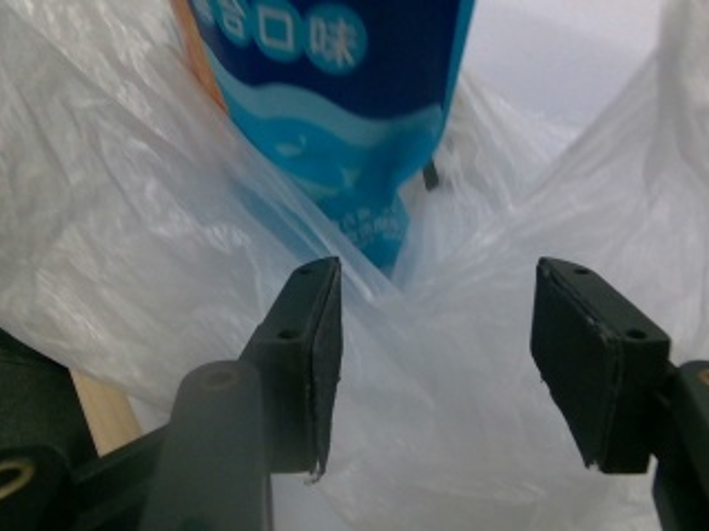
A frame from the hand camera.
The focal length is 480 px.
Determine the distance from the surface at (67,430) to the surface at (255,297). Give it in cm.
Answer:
Roughly 15.8 cm.
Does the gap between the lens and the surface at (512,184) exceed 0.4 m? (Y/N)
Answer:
N
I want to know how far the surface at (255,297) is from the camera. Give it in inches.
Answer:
It's 6.6 in away.
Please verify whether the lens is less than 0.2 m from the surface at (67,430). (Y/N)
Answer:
N
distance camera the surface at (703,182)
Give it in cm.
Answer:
Approximately 19.8 cm.
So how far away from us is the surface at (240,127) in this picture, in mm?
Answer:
The depth is 148 mm.
